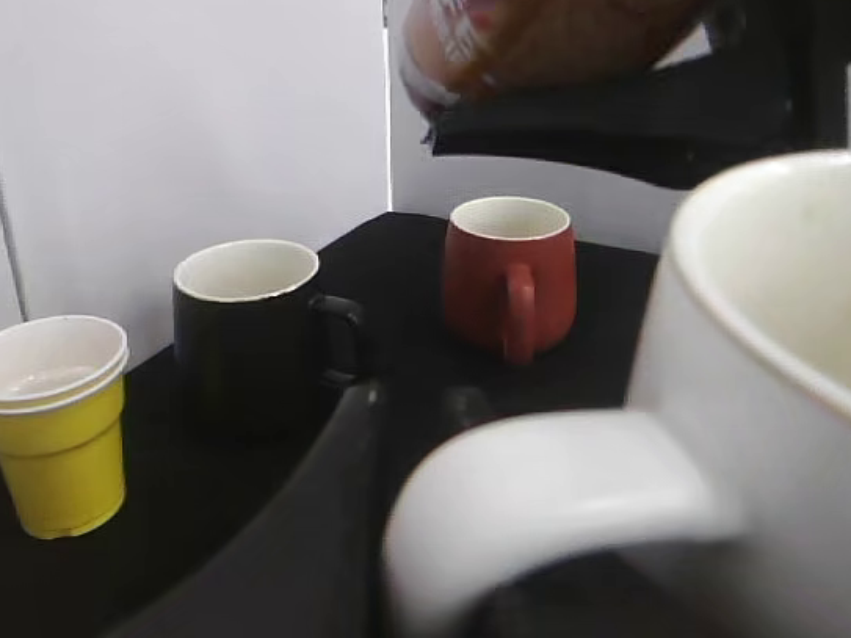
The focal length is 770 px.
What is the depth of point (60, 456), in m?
0.338
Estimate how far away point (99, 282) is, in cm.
45.8
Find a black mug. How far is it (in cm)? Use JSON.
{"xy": [256, 326], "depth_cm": 39.7}
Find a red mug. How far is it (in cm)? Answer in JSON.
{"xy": [508, 273], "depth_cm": 46.1}
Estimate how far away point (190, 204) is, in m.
0.515
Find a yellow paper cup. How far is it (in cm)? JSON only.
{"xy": [44, 420], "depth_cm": 32.6}
